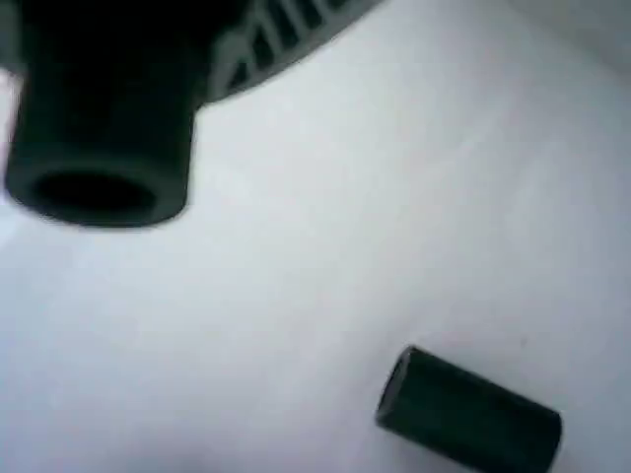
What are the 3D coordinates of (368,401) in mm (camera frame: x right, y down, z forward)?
(32, 95, 248)

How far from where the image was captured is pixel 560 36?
23.8 cm

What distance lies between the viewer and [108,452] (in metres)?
0.237

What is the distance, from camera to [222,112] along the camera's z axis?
0.224 metres

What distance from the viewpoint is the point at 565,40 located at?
23.8 cm

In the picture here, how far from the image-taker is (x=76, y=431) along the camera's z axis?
23.4cm

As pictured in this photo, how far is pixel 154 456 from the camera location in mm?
240

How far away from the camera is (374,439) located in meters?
0.250

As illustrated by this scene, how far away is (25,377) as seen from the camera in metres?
0.228
